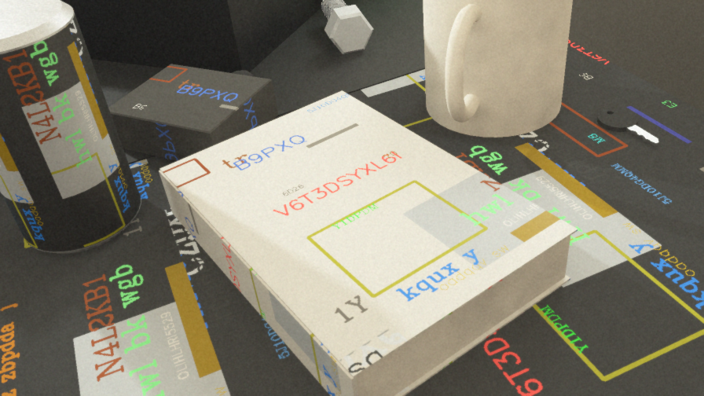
1. In three-dimensional space, how far apart are point (x=466, y=119) and the can at (x=58, y=133)?
(1) 0.049 m
(2) 0.219 m
(3) 0.104 m
2
2. Estimate how far from the lens point (x=137, y=72) is.
(1) 0.535 m
(2) 0.283 m
1
3. What distance separates the key at (x=624, y=123) from point (x=530, y=66)?
(1) 0.073 m
(2) 0.130 m
1
4. Under 0.8 m from the camera, the can at (x=58, y=133)?
(1) No
(2) Yes
2
5. Depth to the bolt at (x=346, y=26), please.
(1) 0.815 m
(2) 0.512 m
(3) 1.300 m
(4) 0.321 m
2
6. Along the viewing direction, how far away is the key at (x=624, y=123)?
(1) 0.406 m
(2) 1.908 m
(3) 0.880 m
1
